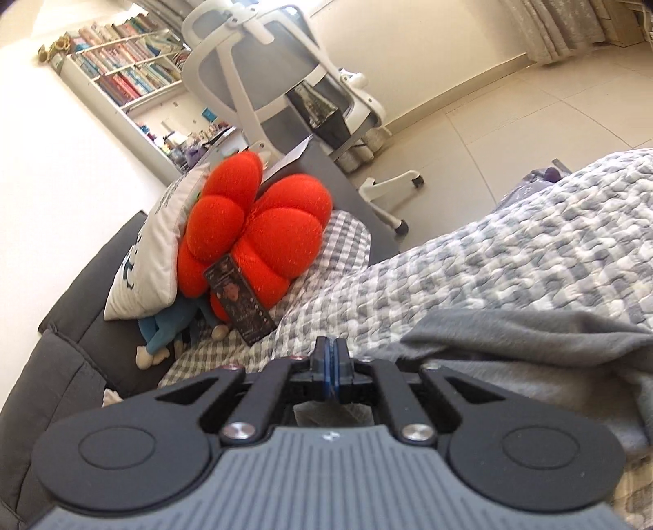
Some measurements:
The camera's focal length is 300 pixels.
Input: Depth-wise, the spot at pixel column 533, row 165 or the spot at pixel column 116, row 298: which comes first?
Output: the spot at pixel column 116, row 298
Input: For this image, is the camera closer to the spot at pixel column 468, row 285 or not, when compared with the spot at pixel column 511, row 385? (Y/N)
Output: N
Input: The spot at pixel column 154, row 113 or the spot at pixel column 221, row 174, farther from camera?
Output: the spot at pixel column 154, row 113
Input: Has the spot at pixel column 361, row 21 got more than 66 centimetres of space between it and the camera? (Y/N)
Output: Y
Input: Distance between the spot at pixel column 533, row 165 and the spot at pixel column 221, row 174 please
A rough figure will do.
Output: 105 centimetres
